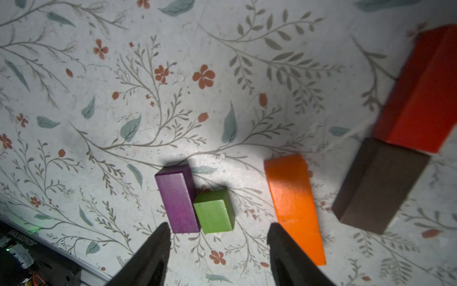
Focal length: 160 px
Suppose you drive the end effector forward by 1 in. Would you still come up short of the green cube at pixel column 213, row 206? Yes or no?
Yes
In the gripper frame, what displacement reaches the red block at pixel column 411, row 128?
In the end effector's own frame, reaching the red block at pixel column 411, row 128 takes a move of 112 mm right, 51 mm up and 26 mm forward.
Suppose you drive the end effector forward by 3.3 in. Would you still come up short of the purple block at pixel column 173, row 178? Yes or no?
No
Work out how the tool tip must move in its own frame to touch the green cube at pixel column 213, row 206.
Shift 8 mm left, 21 mm down and 36 mm forward.
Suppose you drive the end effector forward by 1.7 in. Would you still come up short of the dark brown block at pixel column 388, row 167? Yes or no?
No
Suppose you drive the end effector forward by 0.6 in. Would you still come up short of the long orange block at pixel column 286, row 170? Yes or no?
Yes
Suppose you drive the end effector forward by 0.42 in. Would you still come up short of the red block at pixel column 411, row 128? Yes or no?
Yes
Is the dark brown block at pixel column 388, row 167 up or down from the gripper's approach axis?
It's up in the gripper's frame.
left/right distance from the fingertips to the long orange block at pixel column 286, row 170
46 mm right, roughly.
